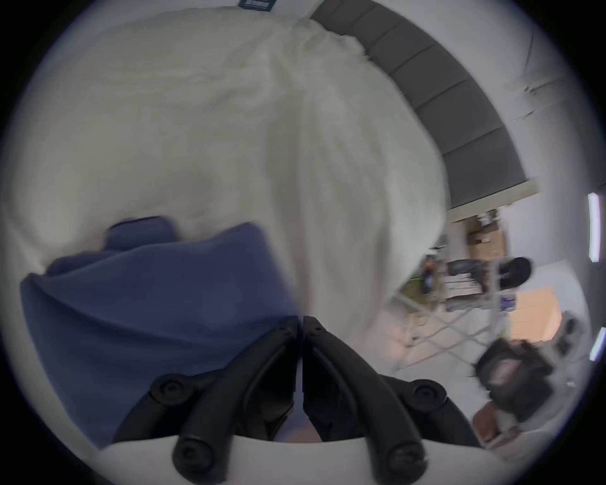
### So how far is point (371, 177) from point (337, 197)?
A) 0.08 m
B) 0.20 m
C) 0.13 m
D) 0.05 m
A

### What's the straight distance from point (399, 262) over to point (424, 197)?
A) 0.09 m
B) 0.19 m
B

### I need to know: is point (361, 157) nearer the camera than point (196, 192) is?
A) No
B) Yes
A

### Can you tell if point (337, 197) is closer to the camera than point (424, 197)?
A) Yes
B) No
A

### Let me check the distance from point (263, 159) to point (361, 157).
A) 0.09 m
B) 0.15 m
C) 0.05 m
D) 0.24 m
B

